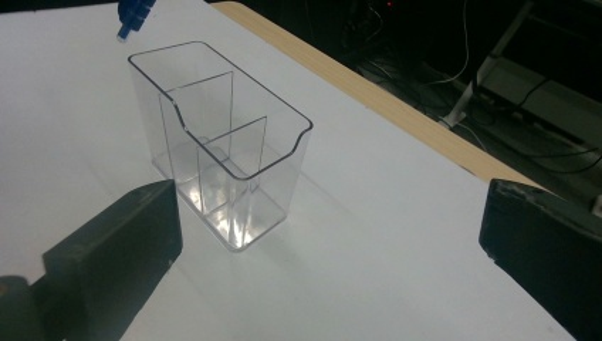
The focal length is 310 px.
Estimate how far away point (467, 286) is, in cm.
24.9
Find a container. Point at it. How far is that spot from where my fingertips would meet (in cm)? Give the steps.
Where the fingertips would meet: at (324, 193), depth: about 11.2 cm
Container: at (229, 134), depth: about 20.6 cm
Ahead = object depth - fingertip depth = 20.6 - 11.2 = 9.4 cm
Right of the fingertips: about -5.6 cm
Down from the fingertips: about -3.3 cm
Total distance = sqrt(ahead^2 + right^2 + down^2) = sqrt(9.4^2 + (-5.6)^2 + (-3.3)^2) = 11.4 cm
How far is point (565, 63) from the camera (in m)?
1.34
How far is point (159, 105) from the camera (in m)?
0.20
